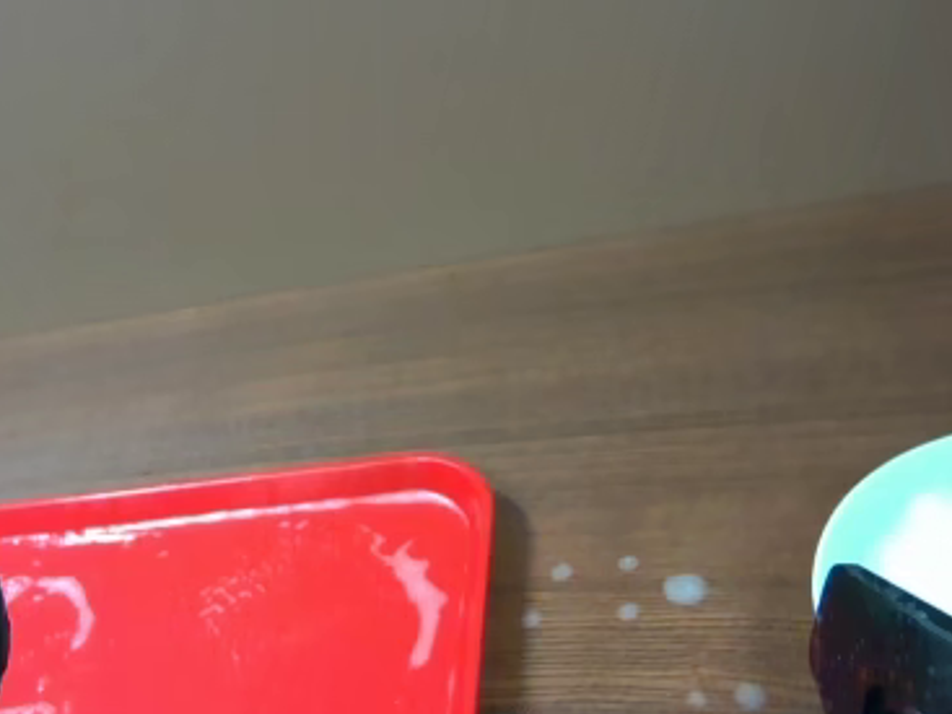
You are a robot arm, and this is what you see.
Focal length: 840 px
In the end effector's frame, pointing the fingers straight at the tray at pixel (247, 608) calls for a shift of 0.07 meters to the left and 0.21 meters down.
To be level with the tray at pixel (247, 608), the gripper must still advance 0.20 meters.
